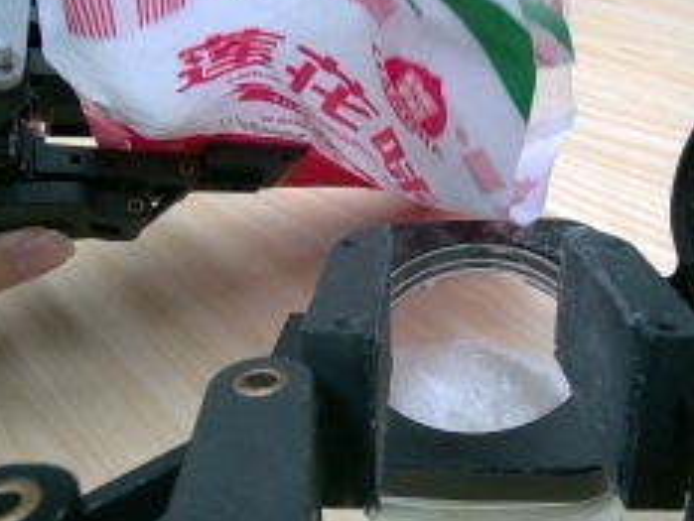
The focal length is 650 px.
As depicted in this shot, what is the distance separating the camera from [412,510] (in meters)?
0.144

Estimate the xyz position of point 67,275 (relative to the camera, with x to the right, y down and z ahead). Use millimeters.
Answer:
(-131, 7, 323)

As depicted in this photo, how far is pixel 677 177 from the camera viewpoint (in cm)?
14.9

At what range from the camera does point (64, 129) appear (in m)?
0.219

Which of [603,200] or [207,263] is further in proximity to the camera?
[207,263]

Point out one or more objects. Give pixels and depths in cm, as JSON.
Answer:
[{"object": "jar", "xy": [478, 385], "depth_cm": 15.8}]

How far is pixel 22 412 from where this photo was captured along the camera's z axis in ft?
0.888

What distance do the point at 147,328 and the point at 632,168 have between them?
23.4cm

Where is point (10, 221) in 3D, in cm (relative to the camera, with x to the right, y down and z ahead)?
(-9.7, -1.2, 20.0)

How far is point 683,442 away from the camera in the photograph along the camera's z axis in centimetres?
7.2

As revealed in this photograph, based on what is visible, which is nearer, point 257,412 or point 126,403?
point 257,412

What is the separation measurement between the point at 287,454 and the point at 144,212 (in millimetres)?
172

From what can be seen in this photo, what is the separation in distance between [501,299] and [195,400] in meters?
0.126

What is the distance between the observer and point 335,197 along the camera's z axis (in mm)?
325

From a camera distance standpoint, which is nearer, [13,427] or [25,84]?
[25,84]

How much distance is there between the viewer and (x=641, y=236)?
26.7 cm

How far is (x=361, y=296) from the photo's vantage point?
83 mm

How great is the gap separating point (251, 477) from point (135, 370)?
0.230m
